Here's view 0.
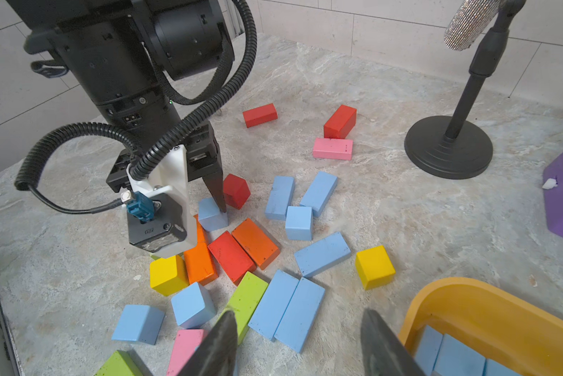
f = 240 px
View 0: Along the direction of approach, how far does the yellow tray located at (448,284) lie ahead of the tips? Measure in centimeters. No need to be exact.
8 centimetres
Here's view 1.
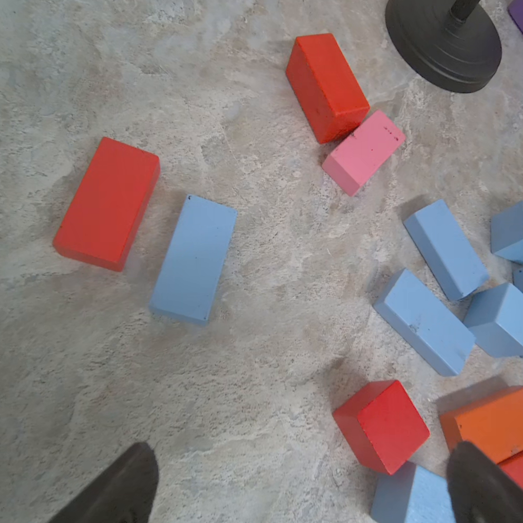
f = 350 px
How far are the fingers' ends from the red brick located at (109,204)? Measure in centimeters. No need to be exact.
14 centimetres
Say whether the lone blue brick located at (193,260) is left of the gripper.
Yes
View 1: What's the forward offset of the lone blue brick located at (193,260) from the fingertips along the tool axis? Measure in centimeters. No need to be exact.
9 centimetres
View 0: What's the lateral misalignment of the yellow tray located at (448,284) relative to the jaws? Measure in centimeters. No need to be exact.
Right: 12 centimetres
